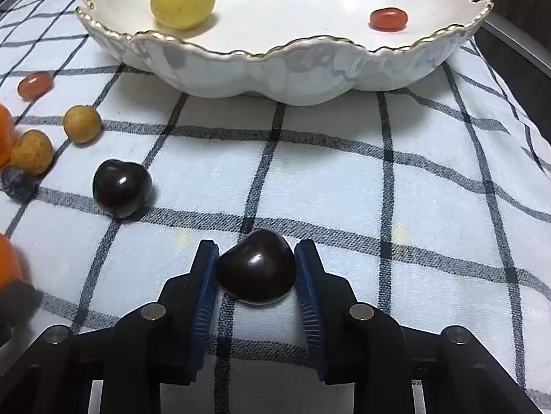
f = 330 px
Input: If the robot picked up the dark cherry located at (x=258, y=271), which horizontal direction would it need to carry it to reach the small red tomato located at (x=384, y=19)?
Output: Right
Input: The small red tomato located at (x=384, y=19) won't move. To reach it, does the dark cherry go up or down in the image?
Output: Up
Input: Would carrying the small red tomato located at (x=384, y=19) to the dark cherry move it farther from the camera or closer to the camera?
Output: Closer
